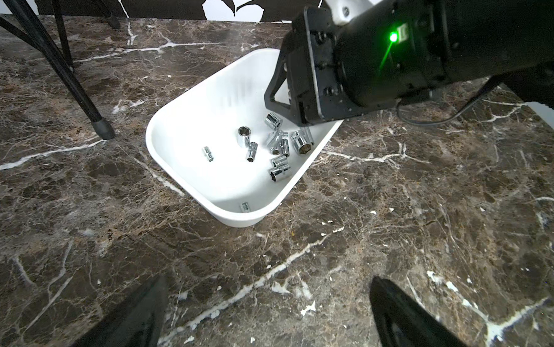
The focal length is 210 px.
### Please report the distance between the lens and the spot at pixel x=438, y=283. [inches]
about 10.1 in

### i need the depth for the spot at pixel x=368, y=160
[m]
about 0.331 m

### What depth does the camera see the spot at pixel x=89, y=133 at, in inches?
about 10.7 in

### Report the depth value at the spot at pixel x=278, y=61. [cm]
about 16.9 cm

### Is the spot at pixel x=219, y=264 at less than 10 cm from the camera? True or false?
false

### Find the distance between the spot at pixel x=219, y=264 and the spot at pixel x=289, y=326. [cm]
about 9.0 cm

